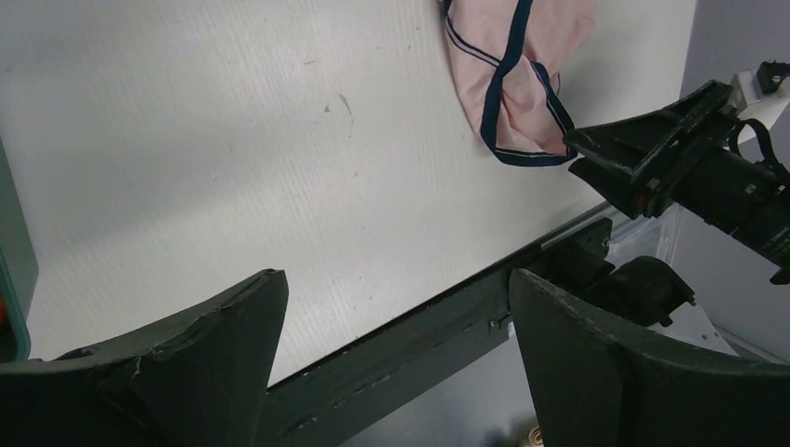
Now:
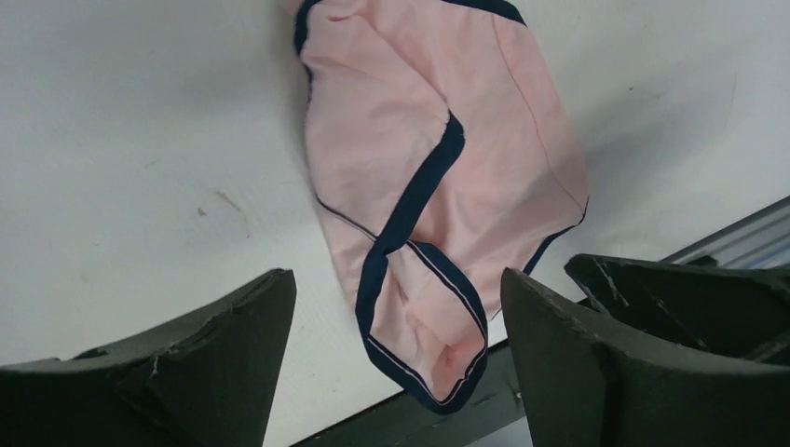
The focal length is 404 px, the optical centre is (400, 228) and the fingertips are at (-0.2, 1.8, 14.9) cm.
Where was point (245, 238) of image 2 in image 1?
[347, 137]
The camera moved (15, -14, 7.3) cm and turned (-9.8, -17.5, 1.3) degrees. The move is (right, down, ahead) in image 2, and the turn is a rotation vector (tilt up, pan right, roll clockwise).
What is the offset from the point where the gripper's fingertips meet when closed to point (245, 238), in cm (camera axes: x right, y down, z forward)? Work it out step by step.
Match in image 1: (347, 137)
Lens distortion: small
Corrected for the turn = (347, 137) rotated by (9.8, 17.5, -1.3) degrees = (469, 59)
Shift in x = 469 − 245 = 224 px
Pixels from centre = 469 − 400 = 69 px
Depth = (focal length × move right − pixels from centre × move ahead) / shift = (404 × 15 − 69 × 7.3) / 224 = (6060 − 503.7) / 224 = 5556.3 / 224 = 24.8 cm
Right of the camera = (x − centre x) × depth / focal length = (245 − 400) × 24.8 / 404 = -9.5 cm
Down from the camera = (y − centre y) × depth / focal length = (238 − 228) × 24.8 / 404 = 0.6 cm
From the fingertips = (right, down, depth) − fingertips = (-9.5, 0.6, 24.8) − (-0.2, 1.8, 14.9) = (-9.3, -1.2, 9.9) cm
Between the fingers? no
